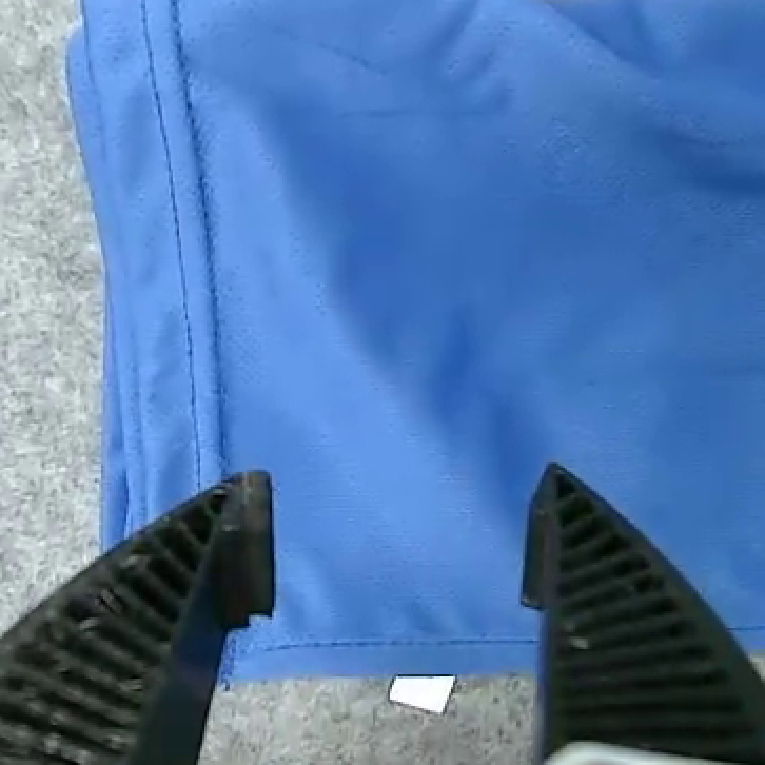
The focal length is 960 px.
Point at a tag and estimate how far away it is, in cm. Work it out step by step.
Pixel: (420, 694)
Opposite edges: (388, 695), (449, 695)
Size in pixels = 449 - 388 = 61 px
True size ≈ 1.4 cm
Distance from the camera = focal length * true size / size in pixels = 960 * 1.4 / 61 = 22.0 cm
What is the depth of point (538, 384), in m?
0.215
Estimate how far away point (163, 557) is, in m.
0.111
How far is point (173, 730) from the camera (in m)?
0.095
